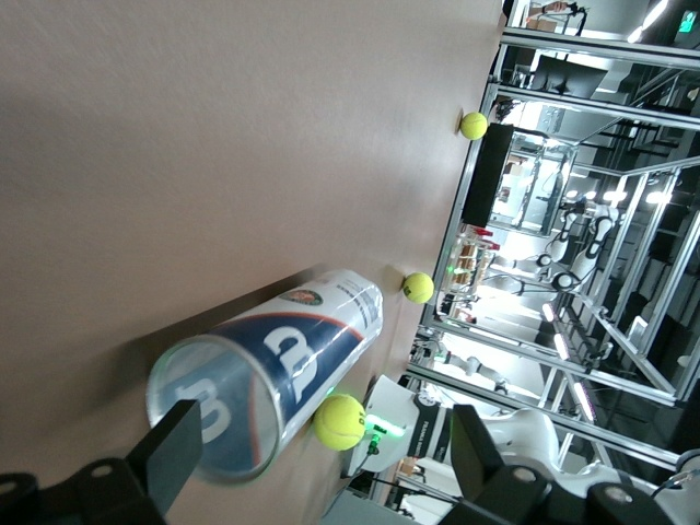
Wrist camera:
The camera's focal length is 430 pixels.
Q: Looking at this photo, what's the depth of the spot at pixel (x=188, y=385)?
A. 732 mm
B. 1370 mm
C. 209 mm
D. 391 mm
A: C
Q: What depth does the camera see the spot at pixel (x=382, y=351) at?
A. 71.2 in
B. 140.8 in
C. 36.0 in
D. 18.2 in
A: C
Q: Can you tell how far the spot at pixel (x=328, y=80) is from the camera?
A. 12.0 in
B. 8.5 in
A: A
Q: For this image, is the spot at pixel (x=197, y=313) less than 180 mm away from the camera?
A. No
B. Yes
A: A
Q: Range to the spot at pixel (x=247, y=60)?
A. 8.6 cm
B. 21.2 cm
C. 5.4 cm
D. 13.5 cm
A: B
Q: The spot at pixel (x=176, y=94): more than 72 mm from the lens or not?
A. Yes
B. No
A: A
